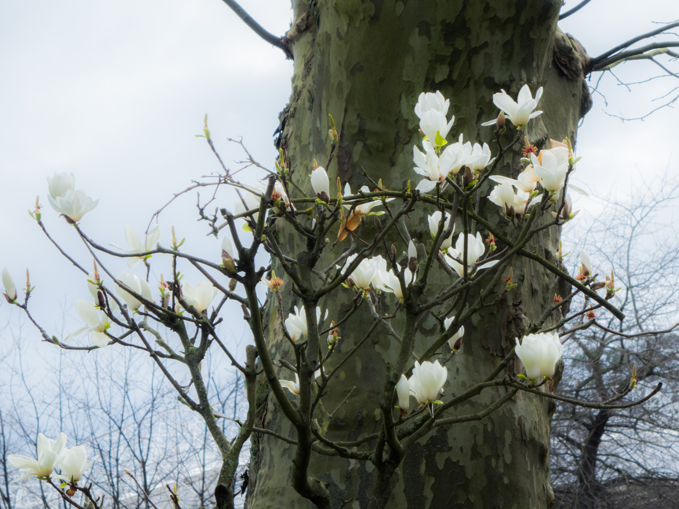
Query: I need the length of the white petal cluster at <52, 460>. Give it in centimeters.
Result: Approximately 16.7cm
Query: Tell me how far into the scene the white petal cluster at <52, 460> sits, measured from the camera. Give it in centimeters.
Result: Approximately 135.9cm
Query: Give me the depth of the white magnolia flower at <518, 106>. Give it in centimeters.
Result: Approximately 139.9cm
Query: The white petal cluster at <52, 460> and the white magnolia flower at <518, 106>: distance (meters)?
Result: Approximately 1.096m
